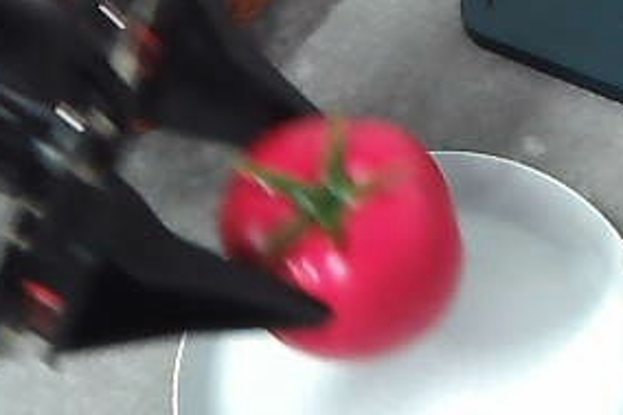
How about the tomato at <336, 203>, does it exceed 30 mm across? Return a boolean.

true

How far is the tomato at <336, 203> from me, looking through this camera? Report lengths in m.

0.280

